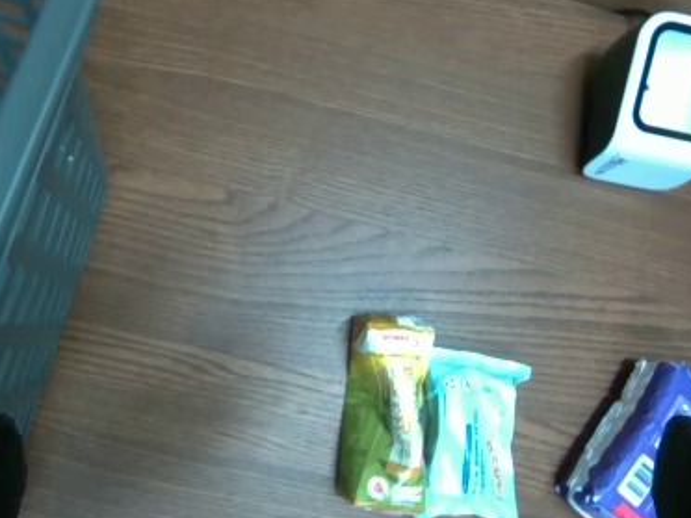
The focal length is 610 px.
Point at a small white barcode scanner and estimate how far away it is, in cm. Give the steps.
Location: (667, 73)
Endpoints: (638, 186), (682, 13)
Apparent size = sqrt((682 - 638)^2 + (186 - 13)^2) = 179 px
True size: about 13.7 cm
Distance = focal length * true size / apparent size = 610 * 13.7 / 179 = 46.7 cm
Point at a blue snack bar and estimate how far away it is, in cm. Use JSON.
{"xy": [606, 491], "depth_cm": 42.4}
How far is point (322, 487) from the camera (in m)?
0.446
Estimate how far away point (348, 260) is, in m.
0.478
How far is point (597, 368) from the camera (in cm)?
49.4
